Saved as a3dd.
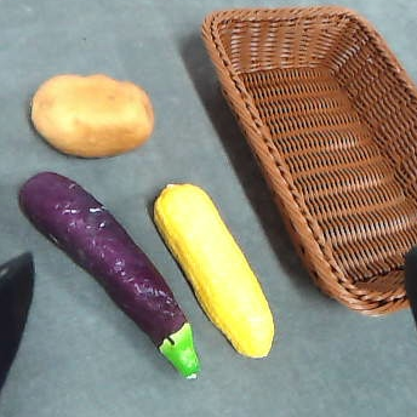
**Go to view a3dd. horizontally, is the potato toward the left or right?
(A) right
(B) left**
B

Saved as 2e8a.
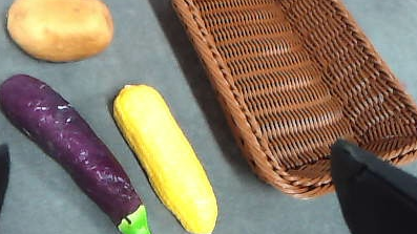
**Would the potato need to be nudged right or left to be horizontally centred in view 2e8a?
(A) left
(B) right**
B

